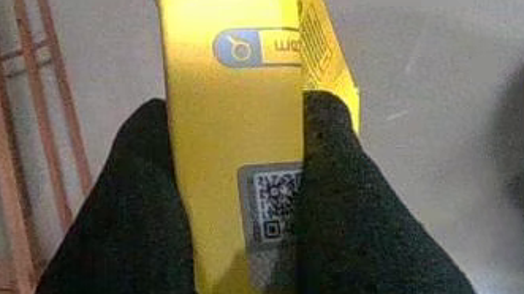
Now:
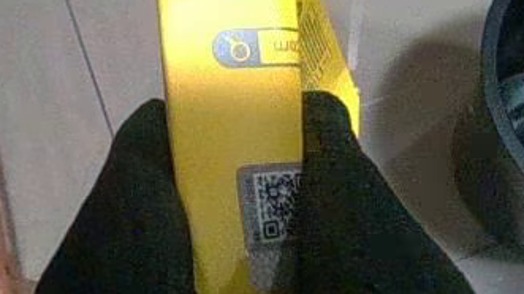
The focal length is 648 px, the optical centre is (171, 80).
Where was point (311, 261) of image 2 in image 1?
on the gripper
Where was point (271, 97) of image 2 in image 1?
moved
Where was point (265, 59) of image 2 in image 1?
moved
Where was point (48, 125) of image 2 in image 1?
hidden
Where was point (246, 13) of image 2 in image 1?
moved
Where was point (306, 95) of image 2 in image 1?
on the gripper
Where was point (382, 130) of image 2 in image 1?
[503, 145]
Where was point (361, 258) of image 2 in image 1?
on the gripper
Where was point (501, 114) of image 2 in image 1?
out of view
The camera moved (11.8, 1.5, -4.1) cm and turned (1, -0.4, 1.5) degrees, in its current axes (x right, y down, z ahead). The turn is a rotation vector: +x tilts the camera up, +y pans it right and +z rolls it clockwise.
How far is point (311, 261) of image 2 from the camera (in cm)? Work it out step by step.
Same point in image 1: it moves with the camera, so can't triangulate
Depth by eye ≈ 7.0 cm
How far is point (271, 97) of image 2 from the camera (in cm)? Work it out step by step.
Same point in image 1: it moved, so can't triangulate
Depth by eye ≈ 8.1 cm
